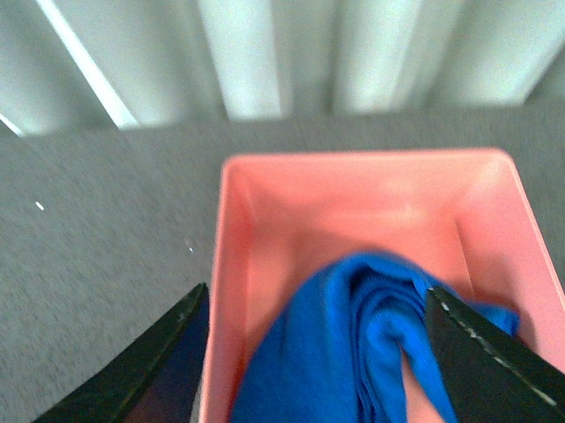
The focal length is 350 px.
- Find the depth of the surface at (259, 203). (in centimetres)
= 36.6
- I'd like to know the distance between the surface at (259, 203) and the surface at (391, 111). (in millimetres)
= 234
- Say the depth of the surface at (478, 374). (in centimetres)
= 7.7
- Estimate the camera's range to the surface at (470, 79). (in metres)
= 0.430
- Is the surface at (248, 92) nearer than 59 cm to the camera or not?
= yes
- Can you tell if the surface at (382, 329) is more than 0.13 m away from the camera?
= yes
